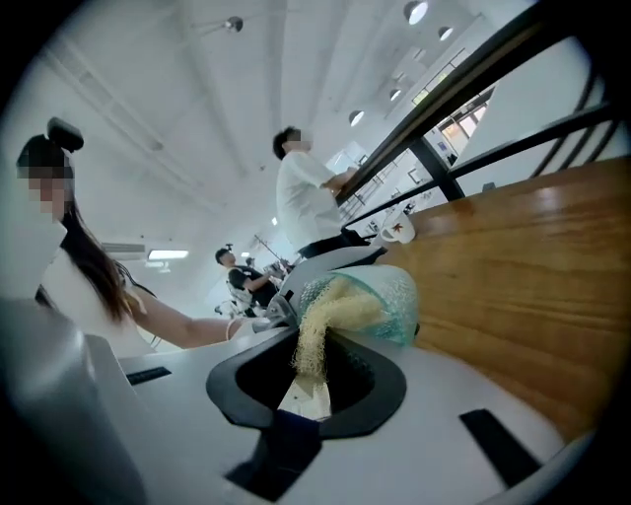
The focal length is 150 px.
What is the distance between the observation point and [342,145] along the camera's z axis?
3.814m

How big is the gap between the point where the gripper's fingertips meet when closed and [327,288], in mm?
32

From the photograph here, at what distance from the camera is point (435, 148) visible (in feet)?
1.126

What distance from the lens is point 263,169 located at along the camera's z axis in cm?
354.7

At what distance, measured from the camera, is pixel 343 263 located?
13.1 centimetres

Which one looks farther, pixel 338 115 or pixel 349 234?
pixel 338 115

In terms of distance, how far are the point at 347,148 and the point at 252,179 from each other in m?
2.917

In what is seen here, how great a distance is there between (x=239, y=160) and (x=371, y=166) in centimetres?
356.8

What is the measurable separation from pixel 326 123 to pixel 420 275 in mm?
4919

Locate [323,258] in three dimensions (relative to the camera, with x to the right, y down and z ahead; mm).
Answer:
(11, 6, 140)

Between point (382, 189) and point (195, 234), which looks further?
point (382, 189)

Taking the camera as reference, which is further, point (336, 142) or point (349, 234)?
point (336, 142)

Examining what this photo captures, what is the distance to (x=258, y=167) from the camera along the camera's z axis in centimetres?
350.0

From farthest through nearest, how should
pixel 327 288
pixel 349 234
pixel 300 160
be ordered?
pixel 349 234
pixel 300 160
pixel 327 288

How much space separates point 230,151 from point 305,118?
220.8cm

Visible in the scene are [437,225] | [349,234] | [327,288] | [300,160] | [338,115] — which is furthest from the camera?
[338,115]

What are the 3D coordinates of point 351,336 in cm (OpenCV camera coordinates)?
(2.4, 5.1, 8.3)

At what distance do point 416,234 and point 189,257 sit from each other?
5059mm

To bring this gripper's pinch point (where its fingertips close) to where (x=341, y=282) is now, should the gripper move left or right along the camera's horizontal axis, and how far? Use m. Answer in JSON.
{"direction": "right", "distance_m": 0.029}

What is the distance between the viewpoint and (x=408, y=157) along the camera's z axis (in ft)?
11.765

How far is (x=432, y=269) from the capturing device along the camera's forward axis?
0.945ft

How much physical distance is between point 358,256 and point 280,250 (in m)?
4.039

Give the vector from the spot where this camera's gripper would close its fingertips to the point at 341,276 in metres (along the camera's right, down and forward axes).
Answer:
(0.029, -0.036, 0.001)

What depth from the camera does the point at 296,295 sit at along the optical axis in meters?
0.144

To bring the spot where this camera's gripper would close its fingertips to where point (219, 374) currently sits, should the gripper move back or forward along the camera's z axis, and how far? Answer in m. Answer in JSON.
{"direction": "back", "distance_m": 0.061}

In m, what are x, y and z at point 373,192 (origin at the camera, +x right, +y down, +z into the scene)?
(1.742, -1.721, 3.915)

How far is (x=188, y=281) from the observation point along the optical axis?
3.781 metres
